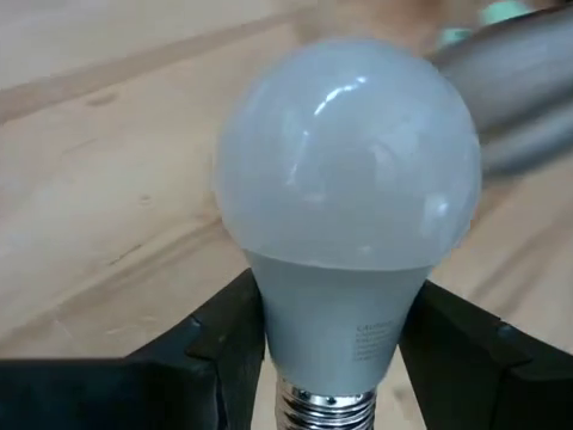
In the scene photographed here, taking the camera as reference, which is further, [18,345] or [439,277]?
[439,277]

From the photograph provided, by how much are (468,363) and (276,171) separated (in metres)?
0.05

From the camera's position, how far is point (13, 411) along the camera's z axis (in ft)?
0.11

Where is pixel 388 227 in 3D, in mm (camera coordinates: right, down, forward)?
(18, 2, 70)

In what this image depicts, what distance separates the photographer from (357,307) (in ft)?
0.25

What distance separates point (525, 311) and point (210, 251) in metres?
0.32

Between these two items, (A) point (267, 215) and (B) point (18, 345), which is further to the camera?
(B) point (18, 345)

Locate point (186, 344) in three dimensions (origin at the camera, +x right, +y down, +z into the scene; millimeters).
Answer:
(-16, 21, 62)

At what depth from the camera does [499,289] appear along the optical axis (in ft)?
1.16

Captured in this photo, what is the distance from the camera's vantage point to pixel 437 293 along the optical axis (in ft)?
0.28

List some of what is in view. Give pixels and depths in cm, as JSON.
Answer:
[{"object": "white frosted round lightbulb", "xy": [345, 227], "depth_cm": 7.0}]

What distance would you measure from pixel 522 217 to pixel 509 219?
0.074 feet

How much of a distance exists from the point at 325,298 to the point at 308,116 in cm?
3.5

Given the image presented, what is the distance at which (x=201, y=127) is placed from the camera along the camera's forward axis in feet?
0.78

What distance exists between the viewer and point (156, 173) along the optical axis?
0.728 feet

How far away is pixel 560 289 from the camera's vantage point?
40.1 cm

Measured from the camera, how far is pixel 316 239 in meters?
0.07

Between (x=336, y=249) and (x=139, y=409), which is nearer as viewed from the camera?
(x=139, y=409)
